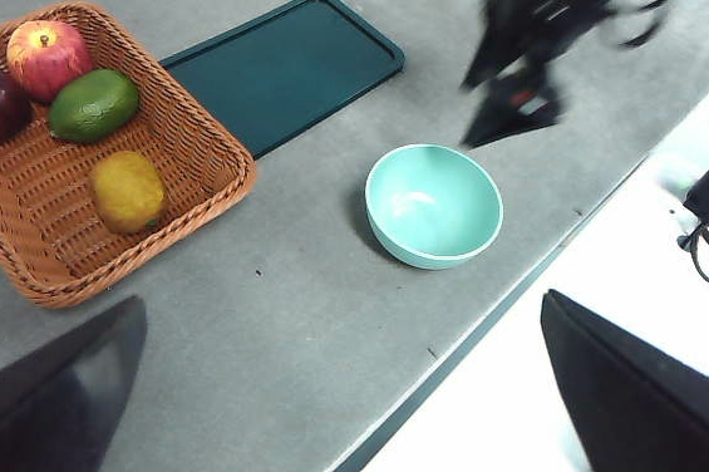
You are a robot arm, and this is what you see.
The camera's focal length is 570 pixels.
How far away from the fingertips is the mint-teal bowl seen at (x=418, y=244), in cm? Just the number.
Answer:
40.8
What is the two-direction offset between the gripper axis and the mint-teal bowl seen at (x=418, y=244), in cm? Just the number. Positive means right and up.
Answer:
6.6, -17.5
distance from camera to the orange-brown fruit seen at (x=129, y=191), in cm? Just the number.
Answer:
45.7
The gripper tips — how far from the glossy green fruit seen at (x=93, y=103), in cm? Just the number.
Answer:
44.9
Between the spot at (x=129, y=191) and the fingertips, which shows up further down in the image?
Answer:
the fingertips
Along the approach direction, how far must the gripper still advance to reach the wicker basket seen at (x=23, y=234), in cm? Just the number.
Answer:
30.4
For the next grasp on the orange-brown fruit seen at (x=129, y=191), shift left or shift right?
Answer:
left
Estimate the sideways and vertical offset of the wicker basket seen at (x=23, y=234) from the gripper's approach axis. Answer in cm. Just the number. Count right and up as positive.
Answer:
-25.8, -13.5
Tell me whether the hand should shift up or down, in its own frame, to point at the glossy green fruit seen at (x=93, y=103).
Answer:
down
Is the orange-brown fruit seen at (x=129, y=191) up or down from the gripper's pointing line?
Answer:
down
